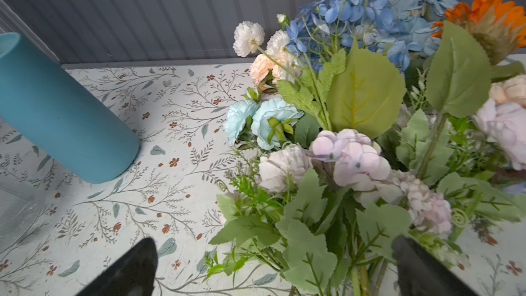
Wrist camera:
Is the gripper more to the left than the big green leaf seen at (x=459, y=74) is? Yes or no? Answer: Yes.
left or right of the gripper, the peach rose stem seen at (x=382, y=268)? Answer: Right.
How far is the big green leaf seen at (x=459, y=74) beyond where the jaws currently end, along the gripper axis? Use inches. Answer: 7 inches.
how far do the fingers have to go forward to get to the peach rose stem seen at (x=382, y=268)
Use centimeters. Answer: 9 centimeters.
